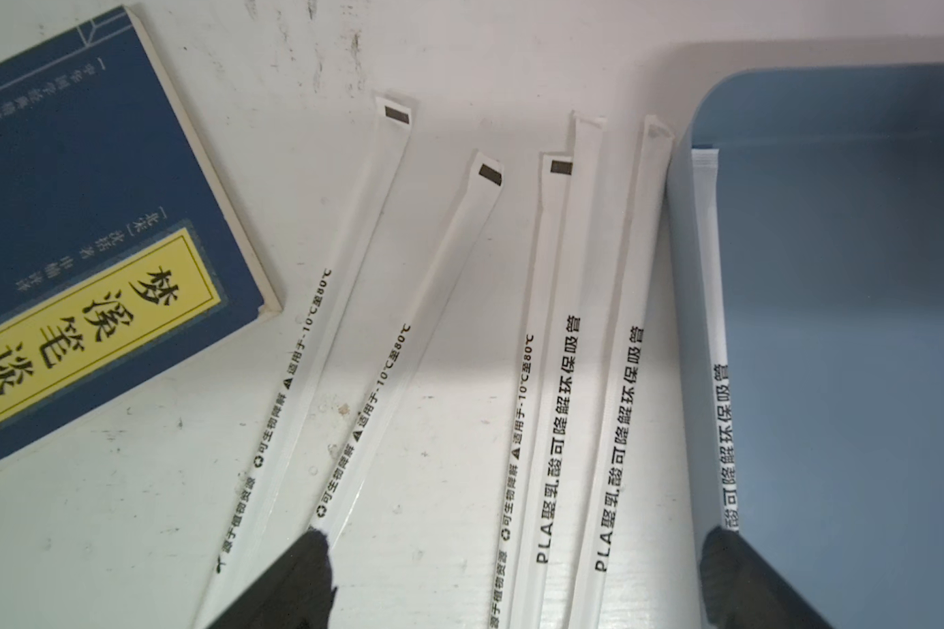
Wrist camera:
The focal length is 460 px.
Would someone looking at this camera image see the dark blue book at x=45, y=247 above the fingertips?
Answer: Yes.
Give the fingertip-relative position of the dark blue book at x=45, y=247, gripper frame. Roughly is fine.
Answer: Travel 18 cm left, 3 cm up and 10 cm forward.
